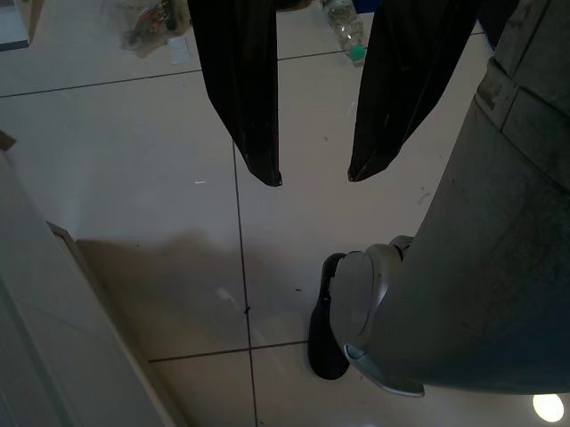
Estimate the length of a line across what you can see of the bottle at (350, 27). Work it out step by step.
True size ≈ 5.8 cm
Endpoints: (335, 35), (361, 22)
Apparent size = √((361 − 335)² + (35 − 22)²) = 29 px
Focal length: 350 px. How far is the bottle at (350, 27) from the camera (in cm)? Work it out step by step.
Depth = focal length × true size / apparent size = 350 × 5.8 / 29 = 70.0 cm
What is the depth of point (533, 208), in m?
0.095
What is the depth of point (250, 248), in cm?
61.7
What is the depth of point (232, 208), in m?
0.635
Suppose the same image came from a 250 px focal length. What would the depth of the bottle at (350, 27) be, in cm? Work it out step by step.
Depth = focal length × true size / apparent size = 250 × 5.8 / 29 = 50.0 cm
